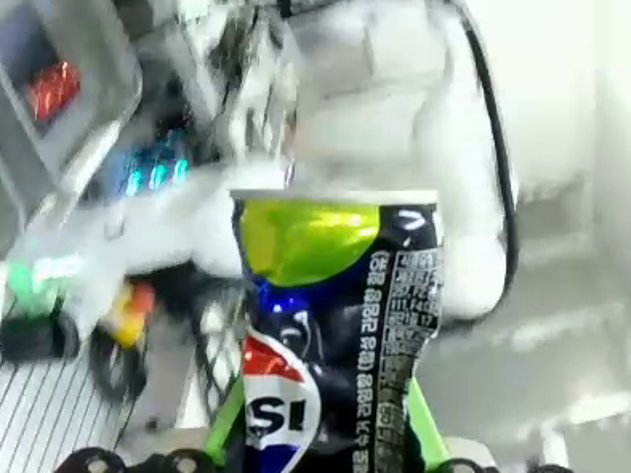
Question: Along the viewing direction, how far away is the dark can at pixel (324, 393)?
Answer: approximately 123 mm

Question: distance camera the spot at (351, 266)
Answer: approximately 122 mm

Question: How far is the spot at (434, 465) from me, looking through this camera?
Answer: approximately 113 mm

